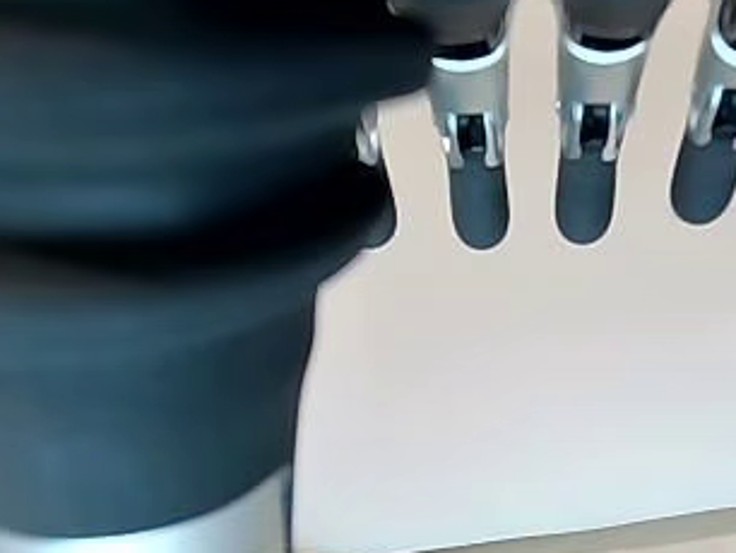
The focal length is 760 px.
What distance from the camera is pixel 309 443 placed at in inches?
15.14

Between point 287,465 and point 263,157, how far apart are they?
1.18 inches

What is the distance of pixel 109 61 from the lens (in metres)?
0.046

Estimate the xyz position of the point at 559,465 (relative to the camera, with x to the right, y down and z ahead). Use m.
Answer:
(0.075, 0.073, 0.282)

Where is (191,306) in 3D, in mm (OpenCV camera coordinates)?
(-12, 2, 51)

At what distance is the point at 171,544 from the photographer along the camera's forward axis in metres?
0.061

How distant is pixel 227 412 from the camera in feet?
0.190

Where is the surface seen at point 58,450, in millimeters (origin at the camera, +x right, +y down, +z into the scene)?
(-22, 13, 55)

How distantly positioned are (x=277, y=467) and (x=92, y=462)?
1.7cm

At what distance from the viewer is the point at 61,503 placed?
57 millimetres

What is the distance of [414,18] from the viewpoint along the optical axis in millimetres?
65

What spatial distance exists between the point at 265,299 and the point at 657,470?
239mm

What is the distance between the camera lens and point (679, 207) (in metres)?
0.169

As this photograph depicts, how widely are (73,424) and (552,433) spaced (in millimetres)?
252

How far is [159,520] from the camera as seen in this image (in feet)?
0.196

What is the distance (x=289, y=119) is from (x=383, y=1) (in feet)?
0.044

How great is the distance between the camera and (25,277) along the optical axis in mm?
50
